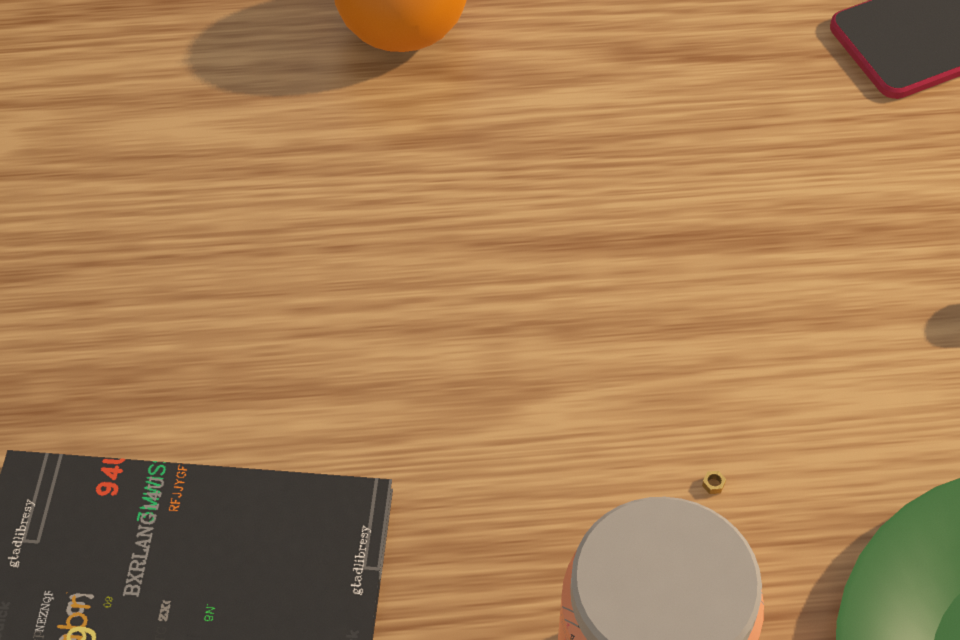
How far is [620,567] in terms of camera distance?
653mm

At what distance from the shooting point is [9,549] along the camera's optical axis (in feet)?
2.54

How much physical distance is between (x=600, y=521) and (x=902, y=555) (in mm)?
180

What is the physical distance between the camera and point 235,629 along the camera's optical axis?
0.75 m

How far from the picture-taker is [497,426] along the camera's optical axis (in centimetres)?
82.2

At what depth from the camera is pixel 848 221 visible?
0.89 m

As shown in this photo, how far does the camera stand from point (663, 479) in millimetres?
805

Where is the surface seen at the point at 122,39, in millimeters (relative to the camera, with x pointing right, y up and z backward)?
(-207, 163, -971)

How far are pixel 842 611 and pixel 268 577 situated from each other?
0.26 metres

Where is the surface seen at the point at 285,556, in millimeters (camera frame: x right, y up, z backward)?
(-89, -109, -771)

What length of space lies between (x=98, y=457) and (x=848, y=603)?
35.6 cm

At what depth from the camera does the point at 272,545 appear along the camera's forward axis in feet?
2.54

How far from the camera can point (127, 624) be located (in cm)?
75.2

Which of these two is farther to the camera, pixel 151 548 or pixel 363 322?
pixel 363 322

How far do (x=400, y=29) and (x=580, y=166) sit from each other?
0.409 feet

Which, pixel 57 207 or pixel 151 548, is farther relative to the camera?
pixel 57 207
